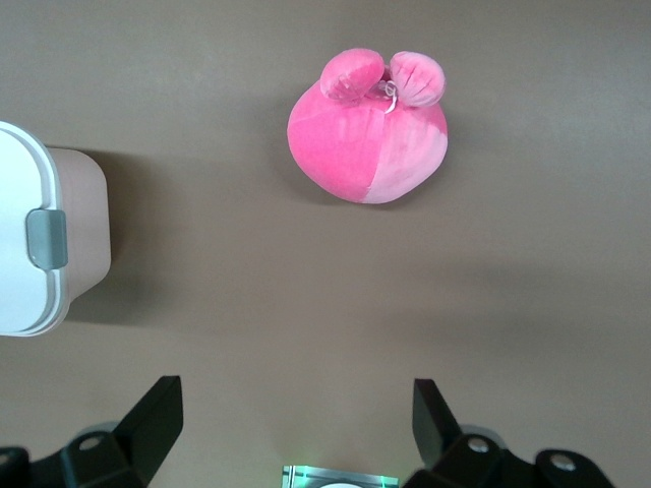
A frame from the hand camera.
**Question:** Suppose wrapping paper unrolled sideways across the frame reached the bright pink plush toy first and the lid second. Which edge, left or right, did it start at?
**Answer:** right

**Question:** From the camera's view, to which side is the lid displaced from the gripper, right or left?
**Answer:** left

